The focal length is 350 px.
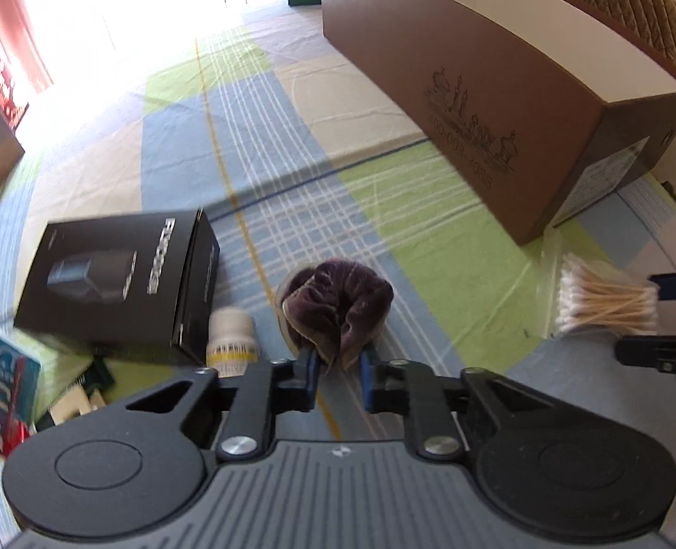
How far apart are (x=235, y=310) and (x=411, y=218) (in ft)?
0.402

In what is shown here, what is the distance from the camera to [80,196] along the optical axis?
0.238 metres

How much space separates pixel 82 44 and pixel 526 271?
1.662 metres

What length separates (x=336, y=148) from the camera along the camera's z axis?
0.817 ft

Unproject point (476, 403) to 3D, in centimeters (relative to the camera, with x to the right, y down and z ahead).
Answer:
(3.5, 3.3, 8.0)

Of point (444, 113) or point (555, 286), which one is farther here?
point (444, 113)

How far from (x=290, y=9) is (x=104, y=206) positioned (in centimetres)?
41.3

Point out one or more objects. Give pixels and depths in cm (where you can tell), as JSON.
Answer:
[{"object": "cotton swabs", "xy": [602, 299], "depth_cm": 16.1}, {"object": "black product box", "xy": [125, 273], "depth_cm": 15.3}, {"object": "blue packet", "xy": [9, 384]}, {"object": "purple velvet scrunchie", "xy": [342, 296], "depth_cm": 14.4}, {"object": "white bottle", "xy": [231, 333], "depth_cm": 15.7}]

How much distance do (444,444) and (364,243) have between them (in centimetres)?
15.7

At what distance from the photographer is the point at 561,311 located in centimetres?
17.5

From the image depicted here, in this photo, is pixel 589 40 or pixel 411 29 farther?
pixel 589 40

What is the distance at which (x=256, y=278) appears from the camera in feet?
0.654

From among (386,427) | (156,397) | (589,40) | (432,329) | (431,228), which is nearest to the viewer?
(156,397)

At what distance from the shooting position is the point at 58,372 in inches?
6.58

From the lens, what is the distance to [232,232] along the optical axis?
21.6cm

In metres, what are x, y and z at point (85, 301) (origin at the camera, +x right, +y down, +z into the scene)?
(-0.131, 0.015, 0.145)

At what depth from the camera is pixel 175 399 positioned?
0.079 meters

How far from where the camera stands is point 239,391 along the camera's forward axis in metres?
0.082
